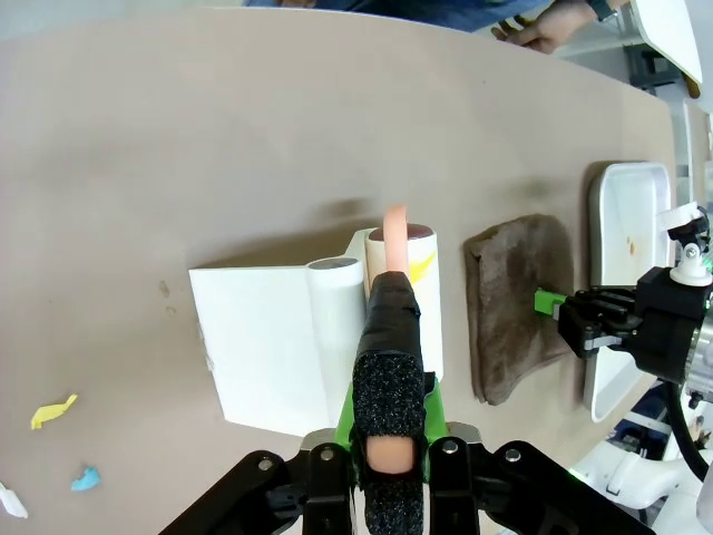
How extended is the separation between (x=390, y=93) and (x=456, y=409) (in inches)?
11.11

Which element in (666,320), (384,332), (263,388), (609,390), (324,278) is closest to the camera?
(384,332)

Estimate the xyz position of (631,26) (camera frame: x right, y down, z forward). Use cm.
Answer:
(71.6, -64.9, 74.0)

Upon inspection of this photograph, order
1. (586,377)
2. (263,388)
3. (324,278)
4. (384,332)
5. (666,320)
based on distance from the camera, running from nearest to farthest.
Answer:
(384,332) < (324,278) < (263,388) < (666,320) < (586,377)

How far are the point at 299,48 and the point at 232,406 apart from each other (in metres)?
0.236

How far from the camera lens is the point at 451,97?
1.001 ft

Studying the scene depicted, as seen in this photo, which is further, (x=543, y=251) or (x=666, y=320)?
(x=543, y=251)

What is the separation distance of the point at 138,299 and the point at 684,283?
37.8 cm

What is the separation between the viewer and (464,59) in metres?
0.306

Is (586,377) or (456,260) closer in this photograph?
(456,260)

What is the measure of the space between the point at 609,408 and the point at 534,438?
6.68 inches

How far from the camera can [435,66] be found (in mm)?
292

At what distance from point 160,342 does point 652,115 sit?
0.775m

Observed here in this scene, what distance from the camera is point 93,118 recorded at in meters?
0.182

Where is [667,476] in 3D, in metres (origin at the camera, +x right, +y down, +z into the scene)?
(0.636, 0.415, 0.577)

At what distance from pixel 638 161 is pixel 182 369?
2.156 feet

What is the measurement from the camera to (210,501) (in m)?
0.078

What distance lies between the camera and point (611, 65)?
7.363 feet

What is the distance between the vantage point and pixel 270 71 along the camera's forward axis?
0.757 feet

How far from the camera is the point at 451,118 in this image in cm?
30.8

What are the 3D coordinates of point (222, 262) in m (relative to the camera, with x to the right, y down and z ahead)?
(-0.082, -0.007, 0.236)

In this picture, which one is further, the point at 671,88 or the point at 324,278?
the point at 671,88

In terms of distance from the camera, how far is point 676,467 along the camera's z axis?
58.2 centimetres
